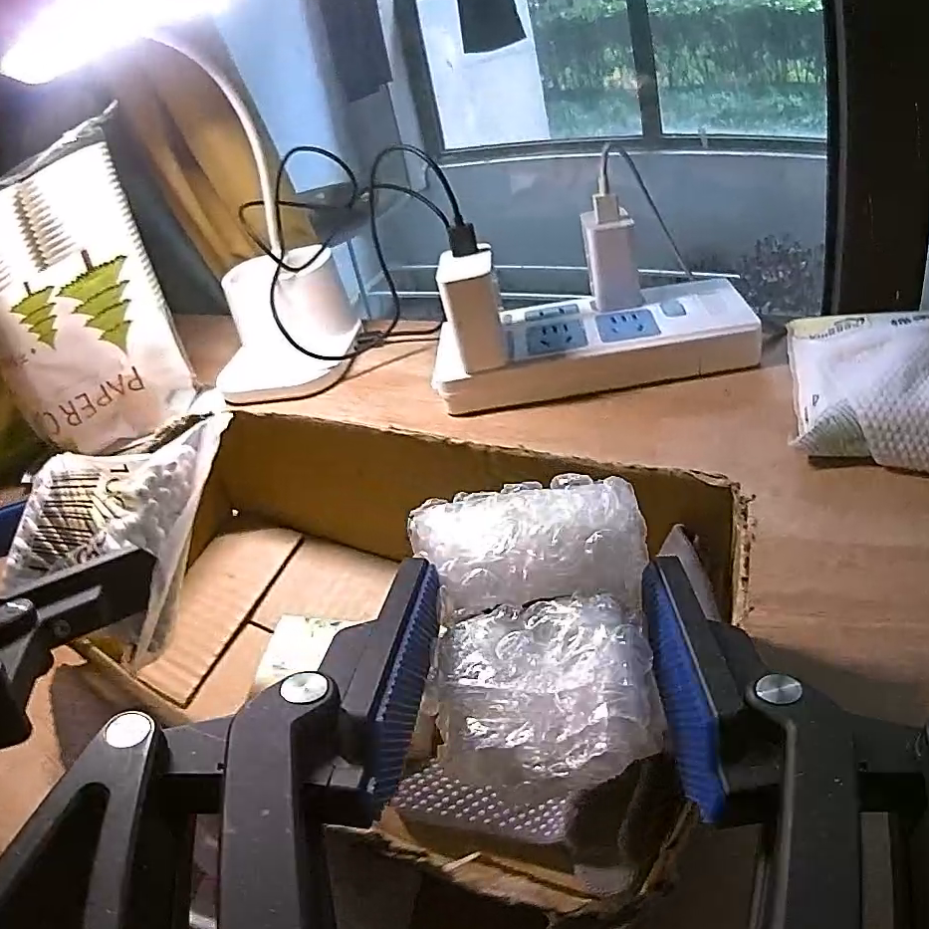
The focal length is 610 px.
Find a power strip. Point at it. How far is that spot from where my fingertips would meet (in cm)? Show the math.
Where the fingertips would meet: pixel (543, 578), depth ≈ 12.9 cm
Power strip: pixel (694, 329), depth ≈ 33.8 cm
Ahead = object depth − fingertip depth = 33.8 − 12.9 = 20.9 cm
Right of the fingertips ≈ 8.7 cm
Down from the fingertips ≈ -8.2 cm
Distance = √(ahead² + right² + down²) = √(20.9² + 8.7² + (-8.2)²) = 24.1 cm
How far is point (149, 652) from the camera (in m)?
0.155
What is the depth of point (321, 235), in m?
0.430
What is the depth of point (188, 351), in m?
0.480
